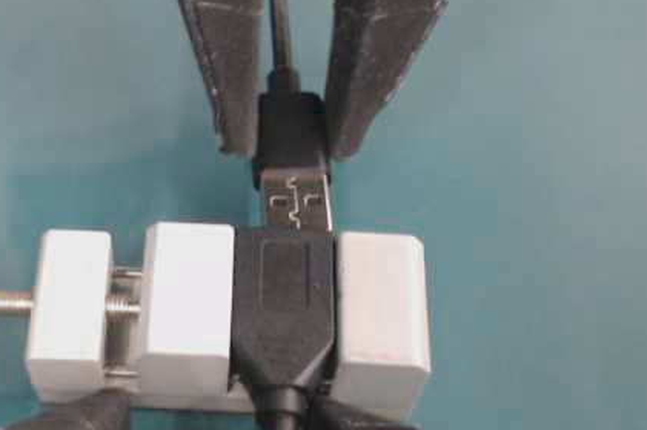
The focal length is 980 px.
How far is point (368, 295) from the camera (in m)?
0.148
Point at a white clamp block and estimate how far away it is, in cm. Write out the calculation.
Position in the image: (189, 306)
Edges: (177, 393), (183, 223)
Size in pixels = sqrt((183 - 177)^2 + (393 - 223)^2) = 170 px
Physical size: about 2.7 cm
Depth = focal length * physical size / size in pixels = 980 * 2.7 / 170 = 15.6 cm
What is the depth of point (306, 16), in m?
0.213
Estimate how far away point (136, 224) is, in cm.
18.6
